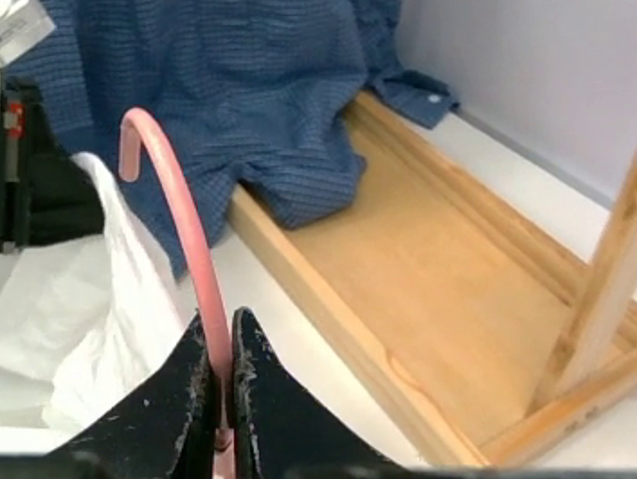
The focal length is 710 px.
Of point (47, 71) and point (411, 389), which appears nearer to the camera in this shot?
point (411, 389)

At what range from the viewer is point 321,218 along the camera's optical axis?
801 millimetres

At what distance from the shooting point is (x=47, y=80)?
2.195 ft

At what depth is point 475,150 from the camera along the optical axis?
91.0 centimetres

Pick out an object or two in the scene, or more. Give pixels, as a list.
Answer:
- shirt (98,301)
- hanger (179,202)

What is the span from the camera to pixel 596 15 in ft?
2.515

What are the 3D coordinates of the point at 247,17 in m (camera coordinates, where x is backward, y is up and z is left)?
(-0.785, 0.250, 0.080)

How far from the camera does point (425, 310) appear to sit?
2.341ft

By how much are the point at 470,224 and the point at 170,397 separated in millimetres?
723

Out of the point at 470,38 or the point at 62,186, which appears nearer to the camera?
the point at 62,186

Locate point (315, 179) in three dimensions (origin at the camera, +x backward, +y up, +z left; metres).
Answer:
(-0.763, 0.065, 0.004)

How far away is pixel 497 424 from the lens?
2.057 ft

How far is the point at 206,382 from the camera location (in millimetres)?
107

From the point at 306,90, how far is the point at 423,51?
22.8cm

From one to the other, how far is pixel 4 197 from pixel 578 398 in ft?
1.519

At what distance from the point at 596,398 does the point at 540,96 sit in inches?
16.15

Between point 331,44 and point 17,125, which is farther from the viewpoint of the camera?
point 331,44

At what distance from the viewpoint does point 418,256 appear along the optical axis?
0.765 m
